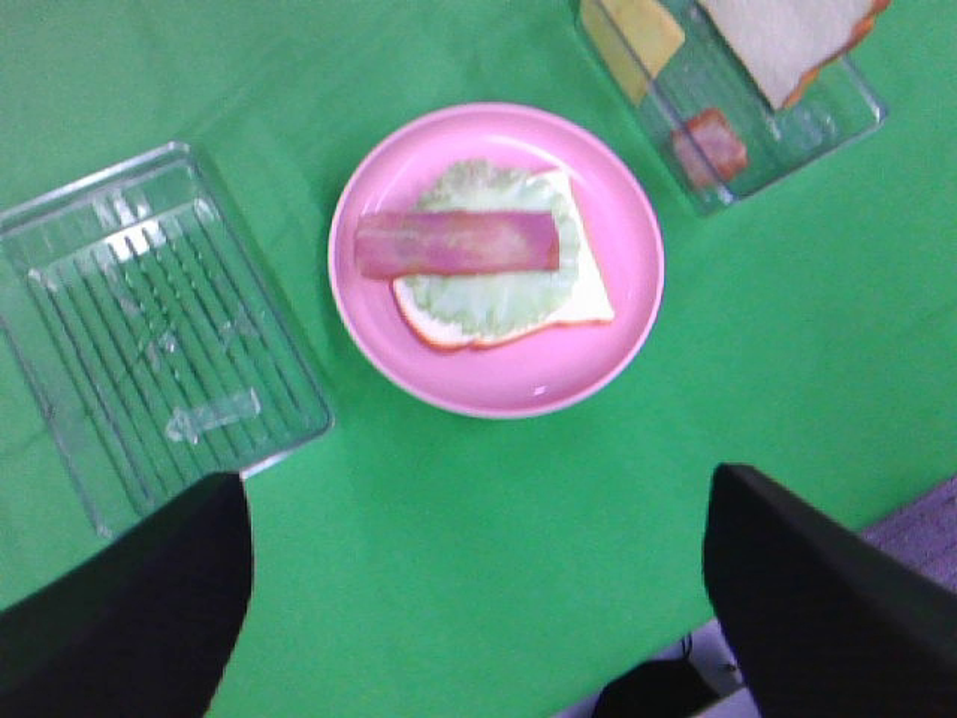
Find: distance between gripper tips and the plate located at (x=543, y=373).
[A] 18.0 cm
[B] 69.9 cm
[C] 9.2 cm
[D] 35.5 cm
Answer: D
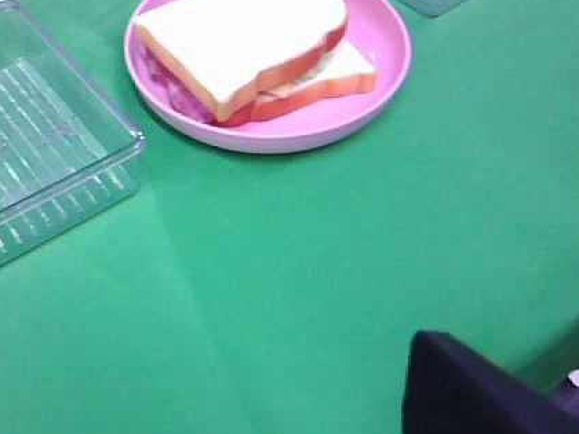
Find: distance between gripper tips and the bread slice located at (x=252, y=31).
[A] 41.2 cm
[B] 116.2 cm
[C] 69.2 cm
Answer: A
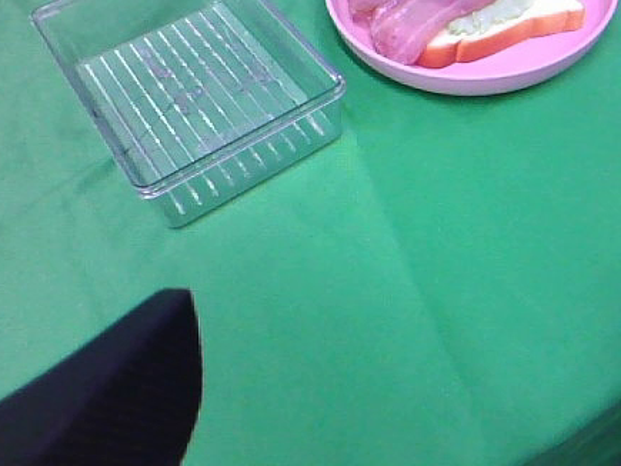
Find: distance between gripper tips and the bread slice located at (x=556, y=12).
[A] 83.1 cm
[B] 40.9 cm
Answer: B
